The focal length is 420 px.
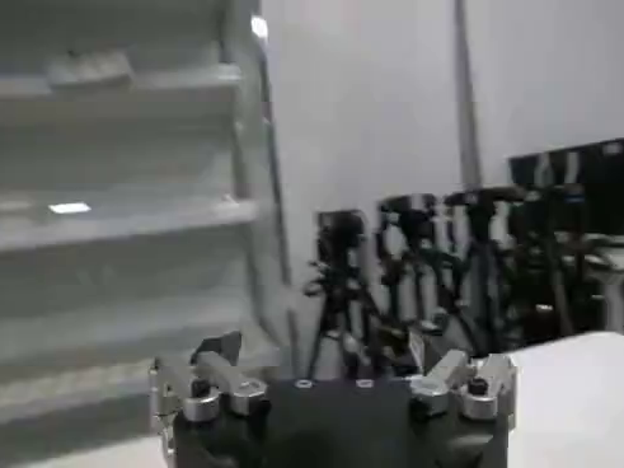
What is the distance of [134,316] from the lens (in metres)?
1.273

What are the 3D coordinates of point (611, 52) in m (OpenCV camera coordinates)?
(1.507, -0.911, 2.146)

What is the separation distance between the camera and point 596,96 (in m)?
2.125

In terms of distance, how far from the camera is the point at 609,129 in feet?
7.063

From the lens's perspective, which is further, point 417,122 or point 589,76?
point 589,76

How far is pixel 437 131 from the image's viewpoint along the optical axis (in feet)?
6.069

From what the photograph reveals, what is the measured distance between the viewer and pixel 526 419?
1.617 feet

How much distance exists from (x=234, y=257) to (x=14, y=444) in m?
0.812

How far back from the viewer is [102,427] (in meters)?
1.213

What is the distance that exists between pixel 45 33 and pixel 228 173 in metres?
0.691

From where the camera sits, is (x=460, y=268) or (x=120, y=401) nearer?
(x=120, y=401)

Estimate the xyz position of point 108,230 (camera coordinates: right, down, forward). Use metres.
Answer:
(-0.463, -0.007, 0.939)

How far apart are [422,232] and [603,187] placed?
0.765 metres

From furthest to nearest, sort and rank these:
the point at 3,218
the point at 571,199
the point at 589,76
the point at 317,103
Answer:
the point at 589,76 → the point at 317,103 → the point at 571,199 → the point at 3,218

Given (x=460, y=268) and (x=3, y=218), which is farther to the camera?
(x=460, y=268)

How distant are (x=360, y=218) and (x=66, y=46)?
3.453ft

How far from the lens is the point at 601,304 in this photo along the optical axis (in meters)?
1.365

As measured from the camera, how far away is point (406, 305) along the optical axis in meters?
1.332

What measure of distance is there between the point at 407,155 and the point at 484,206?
493mm

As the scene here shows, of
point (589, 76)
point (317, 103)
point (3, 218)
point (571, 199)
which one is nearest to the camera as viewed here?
point (3, 218)

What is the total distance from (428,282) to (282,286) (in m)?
0.706

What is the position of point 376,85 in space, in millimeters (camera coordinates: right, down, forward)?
(266, -612, 1749)

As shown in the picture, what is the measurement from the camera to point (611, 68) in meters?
2.149
